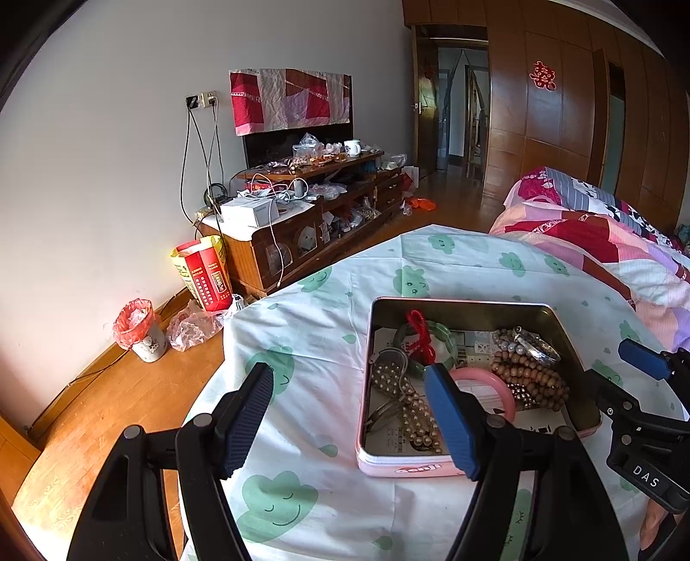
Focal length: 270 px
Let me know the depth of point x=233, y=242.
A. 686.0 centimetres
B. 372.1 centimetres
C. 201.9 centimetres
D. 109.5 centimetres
D. 109.5 centimetres
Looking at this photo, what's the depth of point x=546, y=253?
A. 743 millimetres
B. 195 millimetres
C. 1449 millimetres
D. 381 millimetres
D. 381 millimetres
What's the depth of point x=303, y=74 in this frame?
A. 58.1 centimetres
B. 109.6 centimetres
B. 109.6 centimetres
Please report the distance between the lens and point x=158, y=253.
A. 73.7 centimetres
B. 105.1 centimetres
B. 105.1 centimetres
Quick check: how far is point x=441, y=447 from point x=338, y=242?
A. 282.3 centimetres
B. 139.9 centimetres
B. 139.9 centimetres
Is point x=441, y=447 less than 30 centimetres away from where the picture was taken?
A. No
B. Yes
B. Yes
